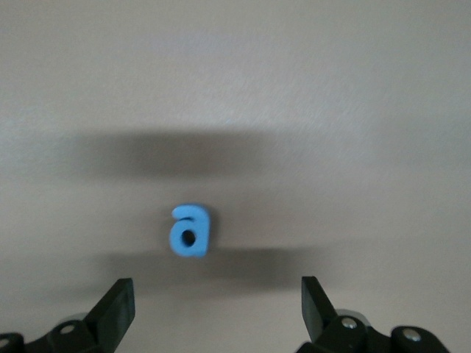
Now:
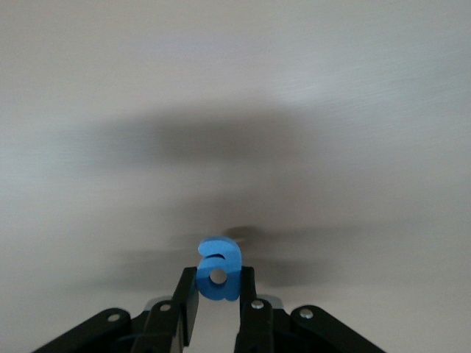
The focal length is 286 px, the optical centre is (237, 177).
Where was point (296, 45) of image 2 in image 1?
[113, 47]
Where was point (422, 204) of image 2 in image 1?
[214, 189]
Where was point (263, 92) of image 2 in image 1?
[84, 83]
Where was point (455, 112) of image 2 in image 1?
[238, 116]
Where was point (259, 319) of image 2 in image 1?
on the gripper
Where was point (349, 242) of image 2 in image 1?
[155, 218]
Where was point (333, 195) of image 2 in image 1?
[142, 177]
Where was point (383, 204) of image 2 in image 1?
[183, 187]
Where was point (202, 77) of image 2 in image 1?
[31, 63]
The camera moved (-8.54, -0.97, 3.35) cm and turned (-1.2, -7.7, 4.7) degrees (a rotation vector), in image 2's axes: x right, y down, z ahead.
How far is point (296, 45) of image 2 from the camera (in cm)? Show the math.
Same point in image 1: (113, 47)
Lens distortion: small
With the camera's turn undone = (113, 47) rotated by (1.2, 7.7, -4.7) degrees = (146, 55)
Parallax in x = 146 − 296 = -150 px
Pixels from centre = 146 − 237 = -91 px
Depth = (focal length × move right − pixels from centre × move ahead) ÷ parallax = (286 × (-8.54) − (-91) × 3.35) ÷ (-150) = (-2442.44 − (-304.85)) ÷ (-150) = -2137.59 ÷ (-150) = 14.3 cm
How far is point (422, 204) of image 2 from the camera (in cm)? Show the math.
Same point in image 1: (214, 189)
Lens distortion: small
With the camera's turn undone = (214, 189) rotated by (1.2, 7.7, -4.7) degrees = (253, 183)
Parallax in x = 253 − 422 = -169 px
Pixels from centre = 253 − 237 = 16 px
Depth = (focal length × move right − pixels from centre × move ahead) ÷ parallax = (286 × (-8.54) − 16 × 3.35) ÷ (-169) = (-2442.44 − 53.6) ÷ (-169) = -2496.04 ÷ (-169) = 14.8 cm
